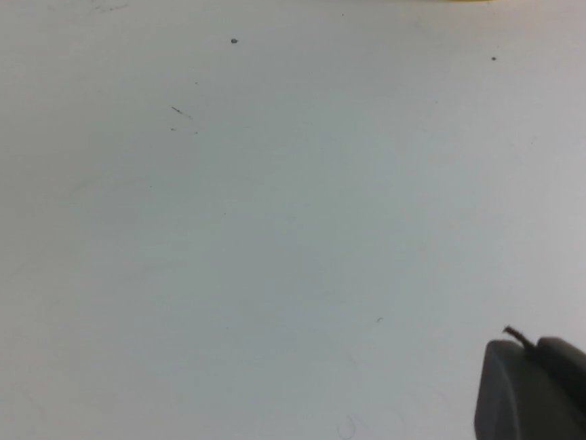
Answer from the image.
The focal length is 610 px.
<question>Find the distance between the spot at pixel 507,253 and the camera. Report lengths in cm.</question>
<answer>38.8 centimetres</answer>
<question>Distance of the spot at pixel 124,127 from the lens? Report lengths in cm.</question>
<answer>38.2 centimetres</answer>
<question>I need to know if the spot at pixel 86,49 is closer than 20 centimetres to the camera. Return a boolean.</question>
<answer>False</answer>
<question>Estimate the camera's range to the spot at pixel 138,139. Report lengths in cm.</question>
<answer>38.1 centimetres</answer>
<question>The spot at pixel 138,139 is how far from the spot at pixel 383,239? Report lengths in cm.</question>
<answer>16.4 centimetres</answer>
